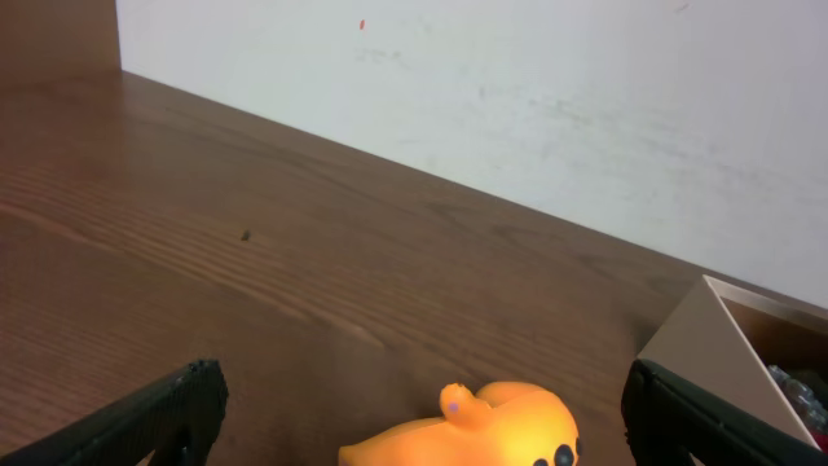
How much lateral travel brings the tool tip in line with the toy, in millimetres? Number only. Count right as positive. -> 45
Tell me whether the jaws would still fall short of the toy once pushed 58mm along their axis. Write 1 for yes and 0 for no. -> 1
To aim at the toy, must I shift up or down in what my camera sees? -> down
